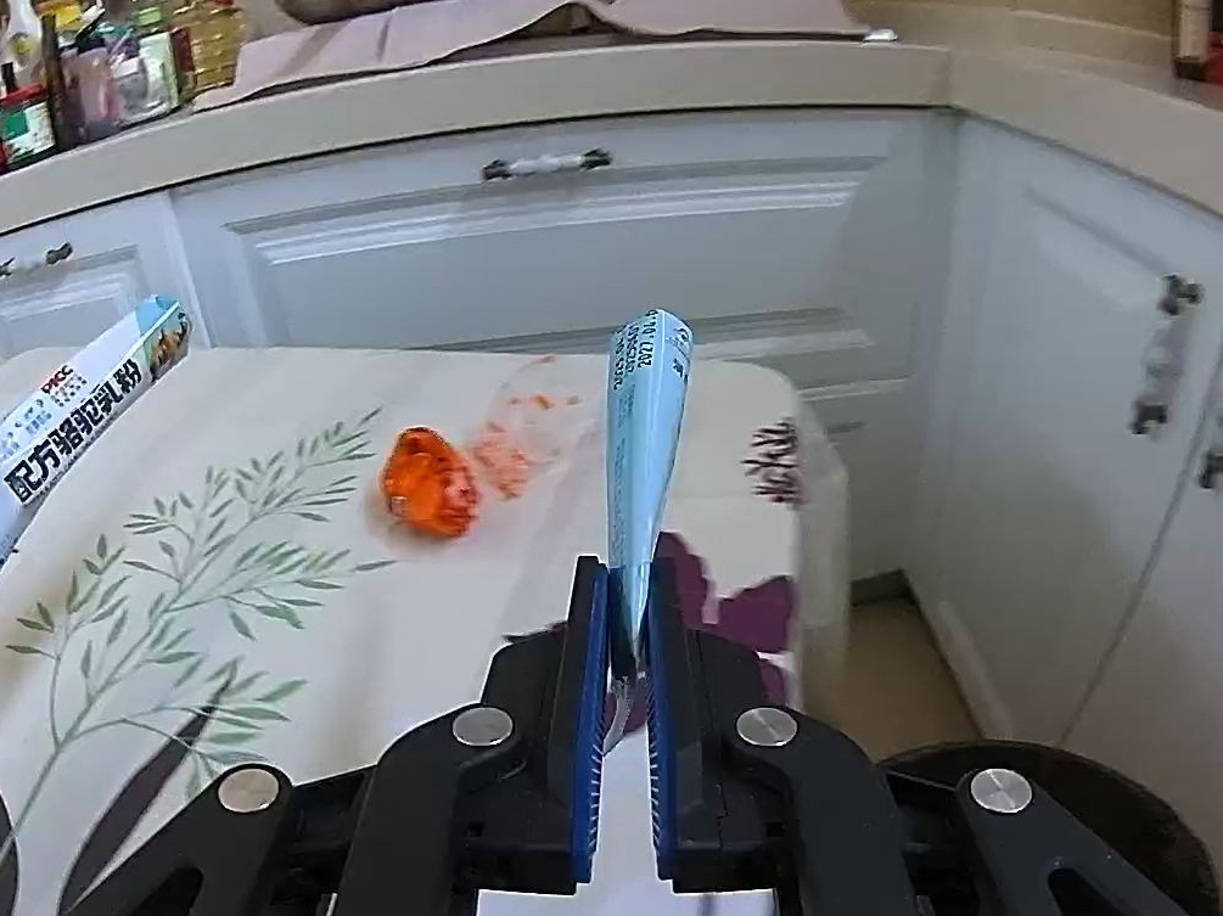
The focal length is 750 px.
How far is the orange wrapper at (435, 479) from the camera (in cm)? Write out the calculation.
Actual size ≈ 4.0 cm
Opposite edges: (413, 526), (451, 446)
Size in pixels = √((451 - 413)² + (526 - 446)²) = 89 px
Distance = focal length × actual size / size in pixels = 750 × 4.0 / 89 = 33.7 cm
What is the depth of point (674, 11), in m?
0.702
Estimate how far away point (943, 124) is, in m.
0.681
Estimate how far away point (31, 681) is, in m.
0.239
